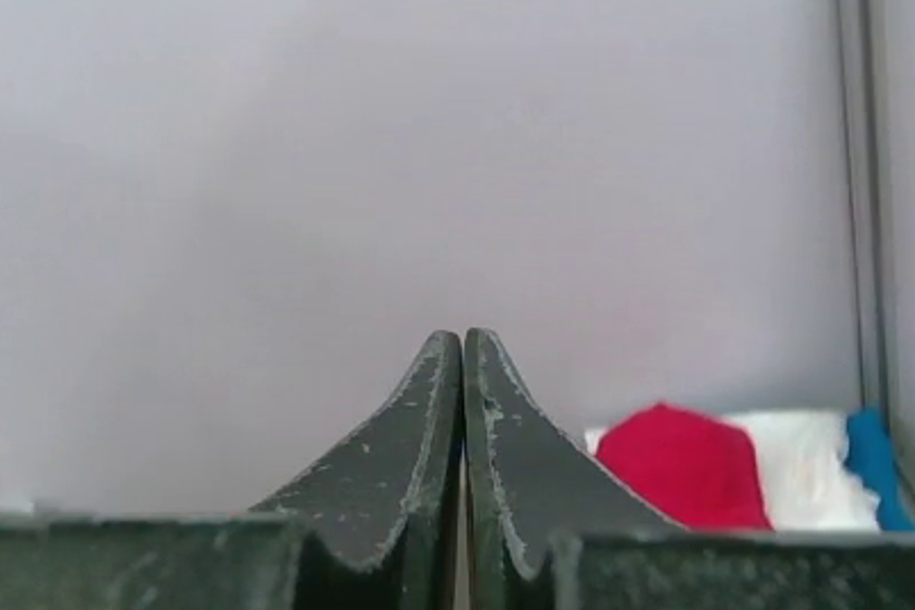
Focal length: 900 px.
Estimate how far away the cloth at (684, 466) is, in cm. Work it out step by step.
Actual size ≈ 14.1 cm
Endpoints: (605, 433), (761, 498)
Size in pixels = √((761 - 605)² + (498 - 433)²) = 169 px
Depth = focal length · actual size / size in pixels = 900 · 14.1 / 169 = 75.1 cm
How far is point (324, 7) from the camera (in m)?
0.71
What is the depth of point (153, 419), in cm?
87.6
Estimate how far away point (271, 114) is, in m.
0.74
